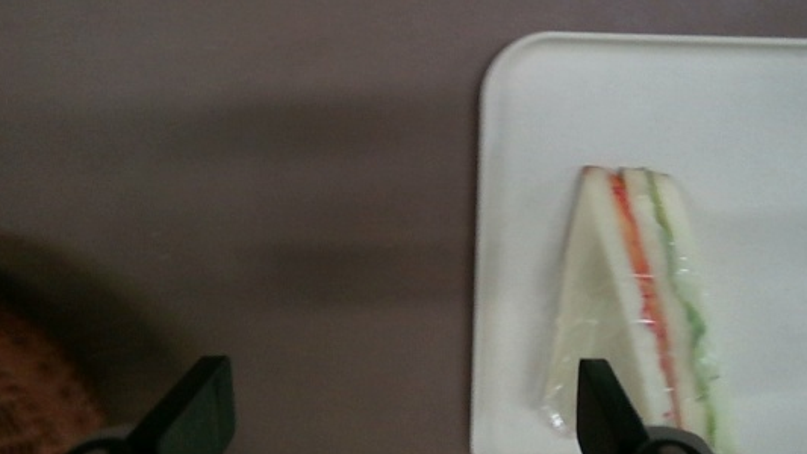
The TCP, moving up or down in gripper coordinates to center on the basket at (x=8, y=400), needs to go 75 millimetres down.
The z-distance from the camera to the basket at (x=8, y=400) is 283 millimetres.
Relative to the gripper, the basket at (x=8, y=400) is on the left.
